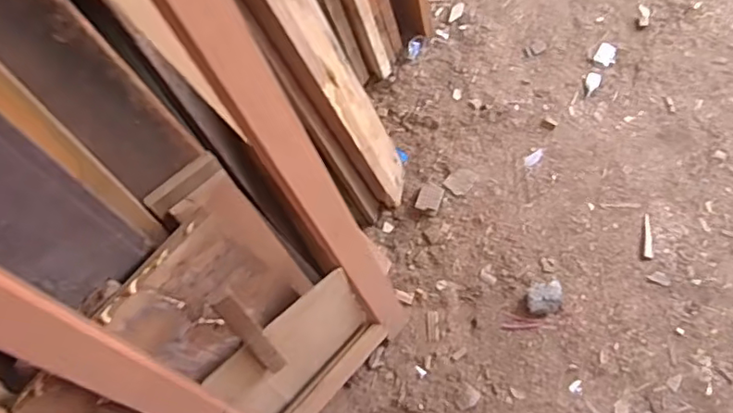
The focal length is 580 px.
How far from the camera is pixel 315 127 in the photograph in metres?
1.175

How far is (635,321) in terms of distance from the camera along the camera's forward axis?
56.81 inches

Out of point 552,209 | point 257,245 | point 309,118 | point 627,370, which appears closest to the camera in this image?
point 257,245

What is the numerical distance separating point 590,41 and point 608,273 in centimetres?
74.5

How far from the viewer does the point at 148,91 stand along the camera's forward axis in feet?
2.733

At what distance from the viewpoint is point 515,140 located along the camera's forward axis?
164.2 cm

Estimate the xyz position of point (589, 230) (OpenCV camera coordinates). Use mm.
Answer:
(594, 63, 1541)

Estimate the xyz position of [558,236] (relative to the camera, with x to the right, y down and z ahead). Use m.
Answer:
(0.509, 0.080, 1.531)

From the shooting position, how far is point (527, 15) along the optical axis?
1.837 m

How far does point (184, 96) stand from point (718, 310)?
136.1 cm

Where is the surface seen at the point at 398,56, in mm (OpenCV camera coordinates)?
(96, -452, 1734)

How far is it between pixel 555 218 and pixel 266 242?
850mm

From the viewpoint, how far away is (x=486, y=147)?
1635 mm

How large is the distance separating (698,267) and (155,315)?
4.339ft

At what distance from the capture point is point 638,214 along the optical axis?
154.7 centimetres

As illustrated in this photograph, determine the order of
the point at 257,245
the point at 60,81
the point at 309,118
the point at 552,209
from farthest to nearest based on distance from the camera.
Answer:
the point at 552,209 > the point at 309,118 > the point at 257,245 > the point at 60,81

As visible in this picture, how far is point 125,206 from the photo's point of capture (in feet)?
2.733

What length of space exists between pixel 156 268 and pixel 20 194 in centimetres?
22.3

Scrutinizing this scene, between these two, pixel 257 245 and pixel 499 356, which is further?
pixel 499 356

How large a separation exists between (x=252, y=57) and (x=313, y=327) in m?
0.635

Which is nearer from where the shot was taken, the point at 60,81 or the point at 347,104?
the point at 60,81

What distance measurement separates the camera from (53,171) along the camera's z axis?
694 millimetres

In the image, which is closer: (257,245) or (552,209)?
(257,245)
